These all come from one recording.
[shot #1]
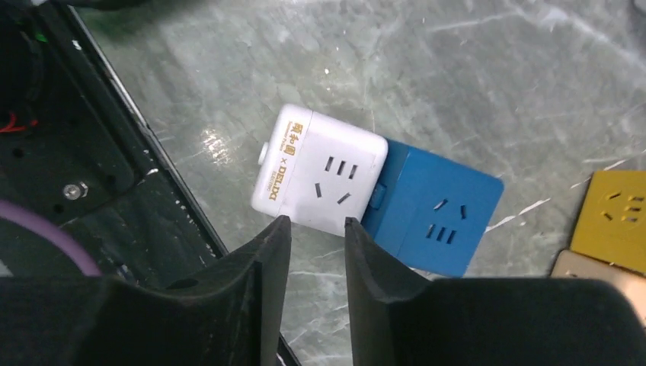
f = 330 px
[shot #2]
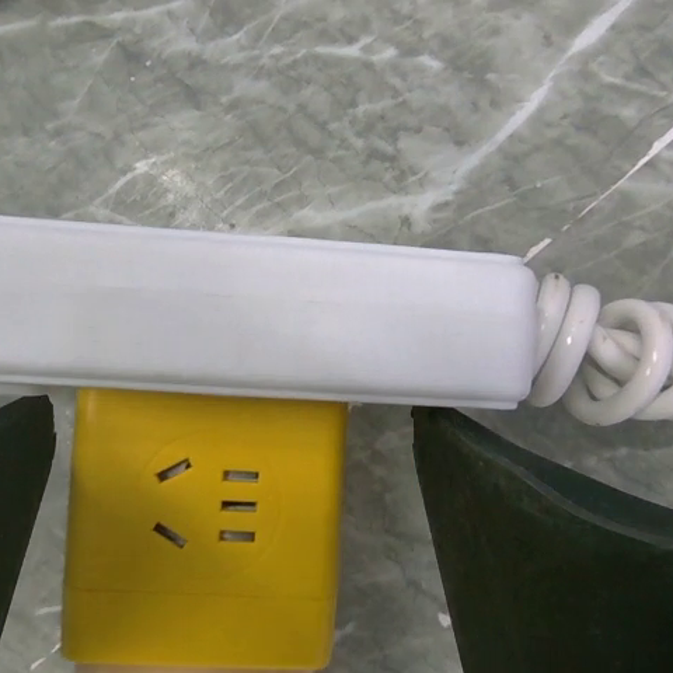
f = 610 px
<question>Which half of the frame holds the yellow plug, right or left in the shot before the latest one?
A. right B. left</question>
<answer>A. right</answer>
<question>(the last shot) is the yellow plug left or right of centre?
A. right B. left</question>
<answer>B. left</answer>
